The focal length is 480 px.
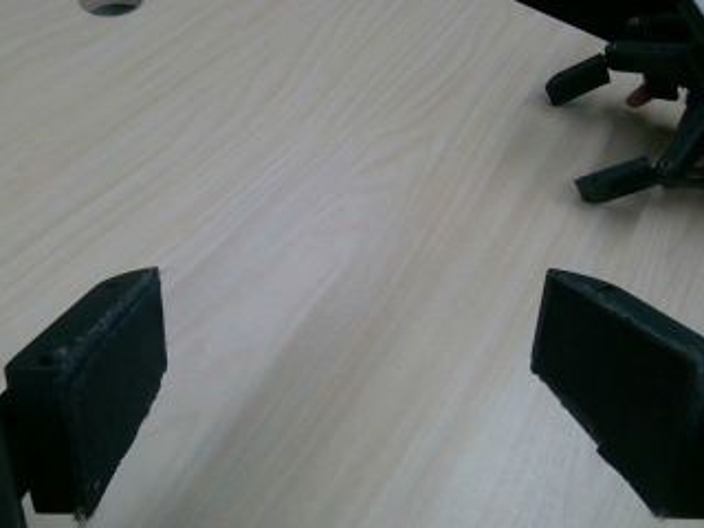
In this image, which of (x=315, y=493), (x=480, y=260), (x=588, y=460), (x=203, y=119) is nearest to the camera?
(x=315, y=493)

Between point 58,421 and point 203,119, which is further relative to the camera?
point 203,119

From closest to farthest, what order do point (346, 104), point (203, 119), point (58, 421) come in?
point (58, 421) < point (203, 119) < point (346, 104)

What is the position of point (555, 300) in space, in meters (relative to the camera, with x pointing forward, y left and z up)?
(0.094, -0.038, -0.007)

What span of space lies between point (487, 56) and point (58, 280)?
1.189 ft

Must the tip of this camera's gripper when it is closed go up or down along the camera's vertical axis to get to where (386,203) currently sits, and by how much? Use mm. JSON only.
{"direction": "up", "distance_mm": 46}

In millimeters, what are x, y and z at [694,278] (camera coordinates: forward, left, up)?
(315, -211, -9)

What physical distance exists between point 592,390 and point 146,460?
18.9cm

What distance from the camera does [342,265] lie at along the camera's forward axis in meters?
0.274

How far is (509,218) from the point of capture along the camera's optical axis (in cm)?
31.5

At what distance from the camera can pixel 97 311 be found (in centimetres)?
7.3

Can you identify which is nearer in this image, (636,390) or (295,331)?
(636,390)

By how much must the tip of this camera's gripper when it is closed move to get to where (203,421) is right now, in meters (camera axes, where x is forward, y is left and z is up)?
(0.103, 0.068, -0.066)

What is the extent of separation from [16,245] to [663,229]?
0.398 metres

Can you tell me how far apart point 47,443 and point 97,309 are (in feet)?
0.071

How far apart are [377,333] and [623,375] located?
0.590ft

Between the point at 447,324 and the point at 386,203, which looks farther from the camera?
the point at 386,203

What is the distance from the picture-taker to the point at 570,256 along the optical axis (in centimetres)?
30.8

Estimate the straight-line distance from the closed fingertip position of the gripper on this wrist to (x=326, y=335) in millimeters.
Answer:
140

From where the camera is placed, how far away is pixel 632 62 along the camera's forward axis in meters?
0.342

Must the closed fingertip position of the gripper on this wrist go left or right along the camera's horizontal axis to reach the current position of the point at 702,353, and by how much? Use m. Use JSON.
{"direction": "right", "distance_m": 0.049}

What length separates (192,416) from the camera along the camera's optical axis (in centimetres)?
21.7

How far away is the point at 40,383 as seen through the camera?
59 mm

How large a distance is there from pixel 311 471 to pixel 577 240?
219 mm

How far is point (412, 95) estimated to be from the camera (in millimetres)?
362

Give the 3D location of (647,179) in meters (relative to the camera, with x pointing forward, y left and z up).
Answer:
(0.307, -0.179, 0.052)

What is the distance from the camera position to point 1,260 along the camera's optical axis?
0.784 ft
